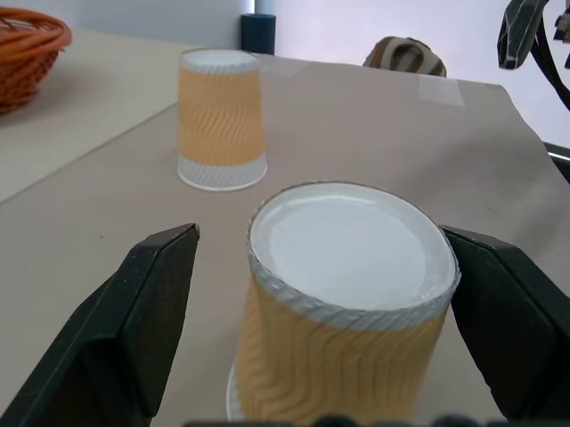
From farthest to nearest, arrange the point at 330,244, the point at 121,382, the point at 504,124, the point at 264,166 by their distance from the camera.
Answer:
the point at 504,124 → the point at 264,166 → the point at 330,244 → the point at 121,382

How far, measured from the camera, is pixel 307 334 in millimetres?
78

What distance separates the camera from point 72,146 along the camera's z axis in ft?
0.97

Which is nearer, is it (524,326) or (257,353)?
(524,326)

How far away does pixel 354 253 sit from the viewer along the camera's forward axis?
8.3 centimetres

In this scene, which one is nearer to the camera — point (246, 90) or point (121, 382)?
point (121, 382)

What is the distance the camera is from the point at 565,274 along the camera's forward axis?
203 millimetres

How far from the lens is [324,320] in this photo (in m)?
0.07

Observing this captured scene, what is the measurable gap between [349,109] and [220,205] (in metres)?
0.24

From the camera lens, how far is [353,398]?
0.271 feet

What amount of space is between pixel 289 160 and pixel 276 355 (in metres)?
0.23

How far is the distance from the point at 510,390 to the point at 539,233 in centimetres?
21.3

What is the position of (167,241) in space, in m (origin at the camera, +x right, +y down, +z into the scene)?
(-0.027, 0.006, 0.082)

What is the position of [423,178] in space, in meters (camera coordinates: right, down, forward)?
(0.114, -0.030, 0.288)

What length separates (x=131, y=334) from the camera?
6.0cm

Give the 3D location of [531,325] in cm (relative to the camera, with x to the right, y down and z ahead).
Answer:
(4.5, 2.0, 6.3)

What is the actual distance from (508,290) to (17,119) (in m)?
0.41

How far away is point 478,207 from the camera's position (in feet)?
0.84

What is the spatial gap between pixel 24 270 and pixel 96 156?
13.2 centimetres

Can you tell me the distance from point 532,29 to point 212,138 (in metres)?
0.18

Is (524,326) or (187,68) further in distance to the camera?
(187,68)

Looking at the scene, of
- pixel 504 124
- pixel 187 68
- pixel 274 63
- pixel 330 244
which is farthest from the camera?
pixel 274 63

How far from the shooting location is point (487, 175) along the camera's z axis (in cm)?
30.0
